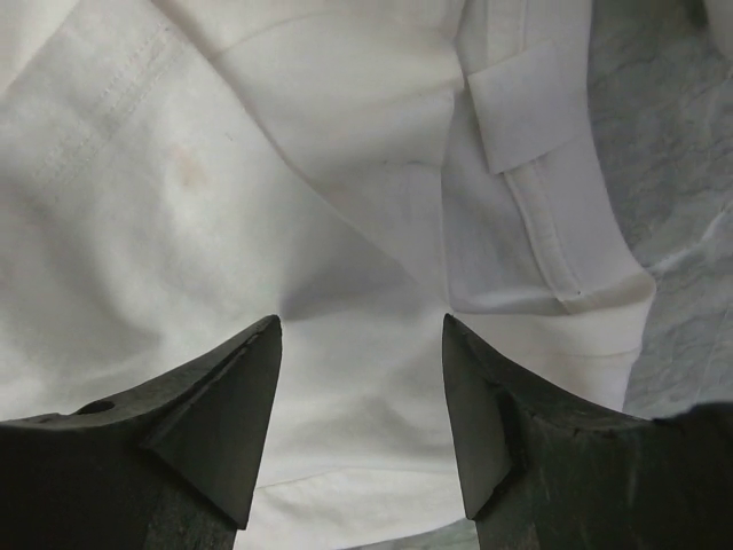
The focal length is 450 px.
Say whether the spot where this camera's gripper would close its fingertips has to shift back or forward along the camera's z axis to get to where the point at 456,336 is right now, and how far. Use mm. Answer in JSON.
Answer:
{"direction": "back", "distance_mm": 25}

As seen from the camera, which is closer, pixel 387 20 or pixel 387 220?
pixel 387 20

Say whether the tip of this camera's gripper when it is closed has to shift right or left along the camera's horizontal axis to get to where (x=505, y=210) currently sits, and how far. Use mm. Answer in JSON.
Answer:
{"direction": "right", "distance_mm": 49}

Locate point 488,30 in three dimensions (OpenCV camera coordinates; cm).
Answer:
(3.2, -6.9, 12.7)

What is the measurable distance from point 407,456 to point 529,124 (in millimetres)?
131

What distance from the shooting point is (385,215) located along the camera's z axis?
14.6cm

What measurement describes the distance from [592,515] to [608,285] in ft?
0.430

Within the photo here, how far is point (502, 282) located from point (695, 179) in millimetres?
73

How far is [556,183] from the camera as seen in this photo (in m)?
0.149

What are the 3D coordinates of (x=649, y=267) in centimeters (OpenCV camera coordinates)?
(10.1, -0.2, 16.5)

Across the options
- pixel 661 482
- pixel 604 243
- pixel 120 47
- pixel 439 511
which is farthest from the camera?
pixel 439 511

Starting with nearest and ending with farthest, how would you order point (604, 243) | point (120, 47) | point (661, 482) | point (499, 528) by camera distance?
point (661, 482)
point (499, 528)
point (120, 47)
point (604, 243)

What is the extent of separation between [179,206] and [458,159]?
0.089 metres

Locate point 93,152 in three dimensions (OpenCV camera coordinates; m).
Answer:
(-0.084, -0.036, 0.133)

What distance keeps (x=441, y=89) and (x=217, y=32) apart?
6.5 cm

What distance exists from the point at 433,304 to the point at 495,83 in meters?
0.074

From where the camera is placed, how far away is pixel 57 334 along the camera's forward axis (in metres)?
0.148

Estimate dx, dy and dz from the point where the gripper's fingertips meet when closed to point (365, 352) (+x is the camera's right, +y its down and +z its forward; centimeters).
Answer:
(0.2, 1.1, 1.7)

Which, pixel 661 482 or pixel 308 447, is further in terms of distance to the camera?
pixel 308 447

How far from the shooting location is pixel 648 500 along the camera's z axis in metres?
0.041

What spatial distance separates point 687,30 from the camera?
5.15 inches

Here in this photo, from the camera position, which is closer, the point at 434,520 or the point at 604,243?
the point at 604,243

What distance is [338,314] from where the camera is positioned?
0.159 meters

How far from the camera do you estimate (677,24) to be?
13.0cm

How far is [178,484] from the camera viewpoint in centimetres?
7.4

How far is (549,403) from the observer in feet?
0.256

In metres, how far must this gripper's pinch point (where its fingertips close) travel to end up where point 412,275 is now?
0.026
